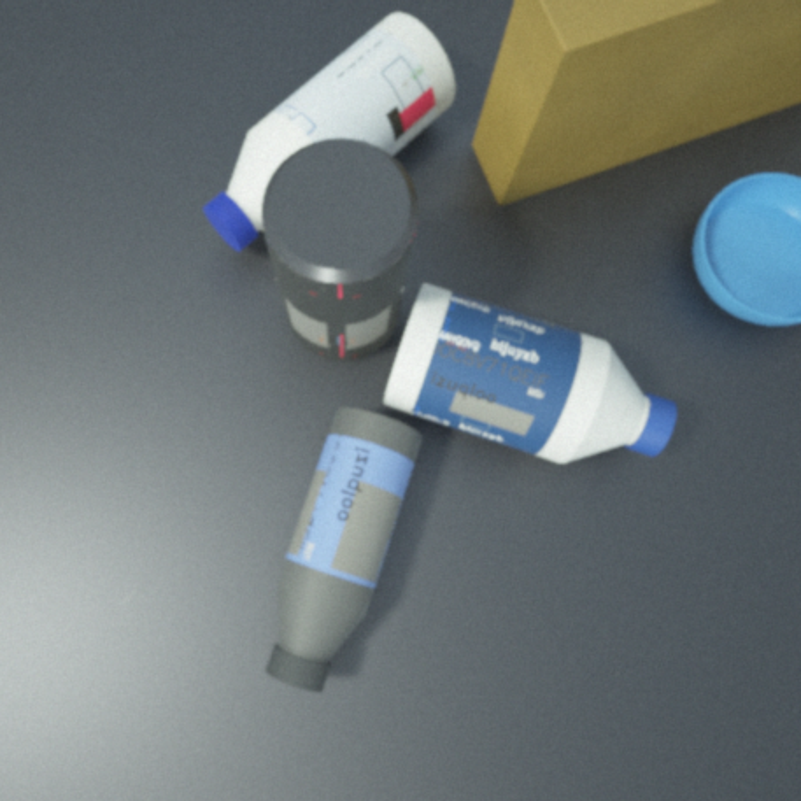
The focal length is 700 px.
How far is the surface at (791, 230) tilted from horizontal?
0 degrees.

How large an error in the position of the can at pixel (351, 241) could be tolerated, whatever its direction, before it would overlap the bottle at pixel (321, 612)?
3.3 centimetres.

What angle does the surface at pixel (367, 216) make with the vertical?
90 degrees.

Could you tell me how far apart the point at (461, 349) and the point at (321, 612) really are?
14.1 centimetres.

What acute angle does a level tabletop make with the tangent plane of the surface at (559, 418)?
36 degrees.

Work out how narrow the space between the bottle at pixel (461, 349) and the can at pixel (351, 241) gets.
0.8 centimetres.

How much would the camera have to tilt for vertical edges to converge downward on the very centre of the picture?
14 degrees.

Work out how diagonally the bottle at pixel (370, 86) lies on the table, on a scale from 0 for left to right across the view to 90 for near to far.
44 degrees.

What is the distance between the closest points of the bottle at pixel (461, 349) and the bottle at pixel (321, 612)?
1.0 centimetres.

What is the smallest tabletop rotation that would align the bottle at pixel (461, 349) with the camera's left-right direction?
18 degrees.

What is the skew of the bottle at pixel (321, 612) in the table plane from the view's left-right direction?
72 degrees.

